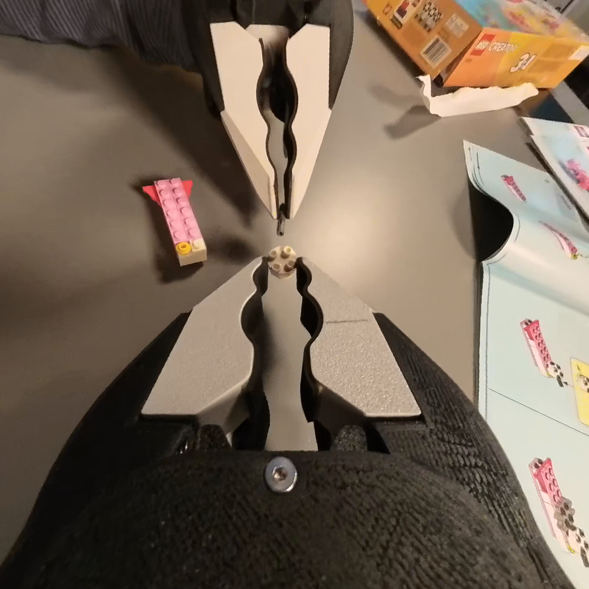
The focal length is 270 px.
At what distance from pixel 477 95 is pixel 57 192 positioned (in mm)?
448

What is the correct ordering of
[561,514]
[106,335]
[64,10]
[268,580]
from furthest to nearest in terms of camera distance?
[64,10] → [561,514] → [106,335] → [268,580]

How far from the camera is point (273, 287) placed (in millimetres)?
174

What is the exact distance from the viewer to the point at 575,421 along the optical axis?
0.19 meters

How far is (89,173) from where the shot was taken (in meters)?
0.17

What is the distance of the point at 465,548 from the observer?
1.74 inches

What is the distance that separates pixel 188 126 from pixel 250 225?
10.6cm

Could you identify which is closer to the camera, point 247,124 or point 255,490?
point 255,490

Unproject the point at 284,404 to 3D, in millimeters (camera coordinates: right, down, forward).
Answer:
(-6, 58, 147)

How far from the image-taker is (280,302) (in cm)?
17.1

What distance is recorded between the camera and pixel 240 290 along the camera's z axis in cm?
10.6

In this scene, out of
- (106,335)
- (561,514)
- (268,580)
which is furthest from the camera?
(561,514)

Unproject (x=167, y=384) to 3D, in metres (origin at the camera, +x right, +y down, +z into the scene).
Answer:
(-0.033, 0.023, 0.071)

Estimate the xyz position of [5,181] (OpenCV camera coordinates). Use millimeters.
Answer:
(-176, -69, 156)

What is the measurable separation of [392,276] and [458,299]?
0.176 ft

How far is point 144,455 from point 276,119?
10.51 inches

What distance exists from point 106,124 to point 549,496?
0.37 meters

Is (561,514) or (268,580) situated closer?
(268,580)

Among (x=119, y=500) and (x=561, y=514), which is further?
(x=561, y=514)

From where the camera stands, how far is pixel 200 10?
131 millimetres

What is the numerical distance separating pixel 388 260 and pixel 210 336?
0.16 meters

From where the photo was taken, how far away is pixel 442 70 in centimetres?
31.8

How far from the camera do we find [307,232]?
19.9cm
